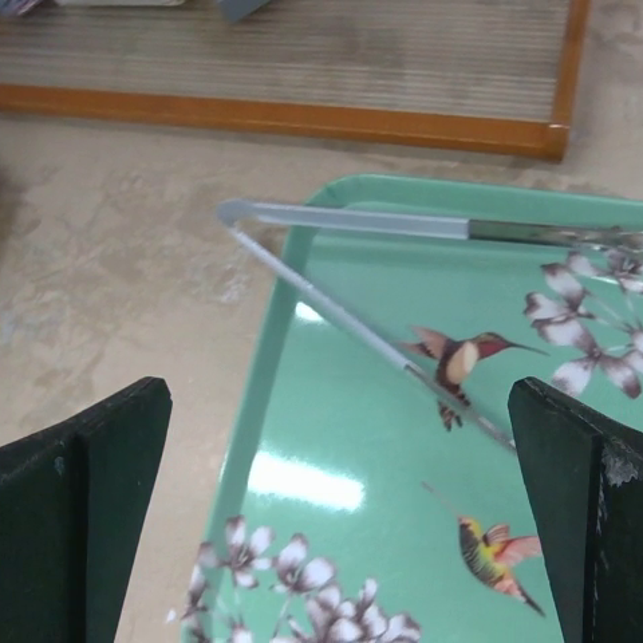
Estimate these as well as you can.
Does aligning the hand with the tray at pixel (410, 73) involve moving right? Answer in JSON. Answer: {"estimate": true}
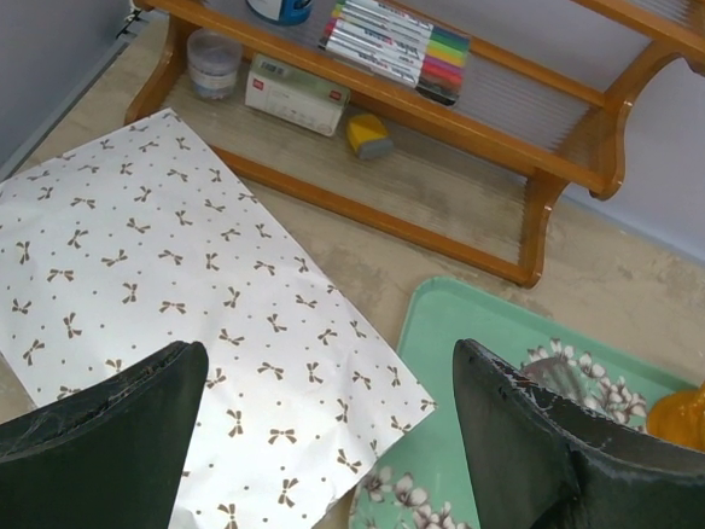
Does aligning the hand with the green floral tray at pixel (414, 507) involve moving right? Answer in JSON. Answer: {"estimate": true}
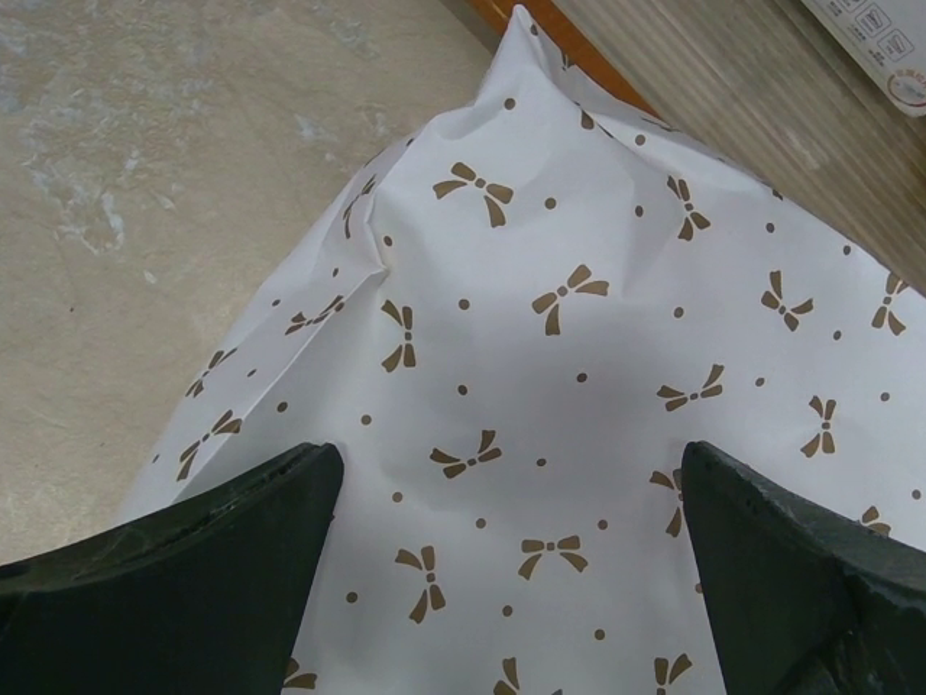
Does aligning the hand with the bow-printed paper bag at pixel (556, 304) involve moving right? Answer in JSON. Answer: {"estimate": true}
